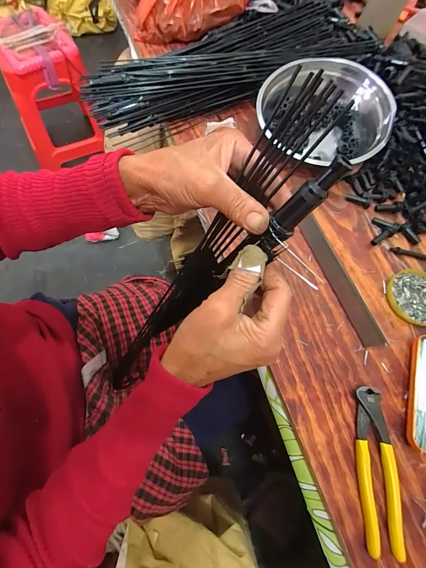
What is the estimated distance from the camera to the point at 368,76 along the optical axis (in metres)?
0.484

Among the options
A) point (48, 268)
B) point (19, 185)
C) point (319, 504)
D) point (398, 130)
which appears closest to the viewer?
point (19, 185)

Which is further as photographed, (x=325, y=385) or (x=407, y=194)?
(x=407, y=194)

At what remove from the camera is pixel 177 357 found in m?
0.206

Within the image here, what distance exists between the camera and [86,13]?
5.655 feet

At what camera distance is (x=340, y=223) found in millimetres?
477

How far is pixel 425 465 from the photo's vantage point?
13.71 inches

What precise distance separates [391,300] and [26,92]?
137.3 centimetres

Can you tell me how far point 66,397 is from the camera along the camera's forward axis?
0.346 metres

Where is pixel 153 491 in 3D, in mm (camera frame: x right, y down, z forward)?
(-89, 296, 385)

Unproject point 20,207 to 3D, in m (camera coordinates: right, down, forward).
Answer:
(-0.198, -0.078, 0.261)

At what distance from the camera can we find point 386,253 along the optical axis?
1.522ft

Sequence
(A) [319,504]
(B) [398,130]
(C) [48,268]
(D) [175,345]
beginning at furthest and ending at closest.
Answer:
(C) [48,268], (B) [398,130], (A) [319,504], (D) [175,345]

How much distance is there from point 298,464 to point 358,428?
0.283ft

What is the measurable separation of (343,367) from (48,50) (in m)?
1.374

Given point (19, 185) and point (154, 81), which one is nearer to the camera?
point (19, 185)

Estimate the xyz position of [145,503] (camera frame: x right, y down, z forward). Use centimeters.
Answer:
(-9.8, 30.8, 37.6)

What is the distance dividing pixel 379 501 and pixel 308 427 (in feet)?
0.338

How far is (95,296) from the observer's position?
0.520m

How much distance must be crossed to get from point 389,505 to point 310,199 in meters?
0.355

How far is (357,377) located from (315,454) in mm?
113

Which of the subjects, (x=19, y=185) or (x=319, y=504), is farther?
(x=319, y=504)

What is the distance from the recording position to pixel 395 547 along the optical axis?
1.010 feet
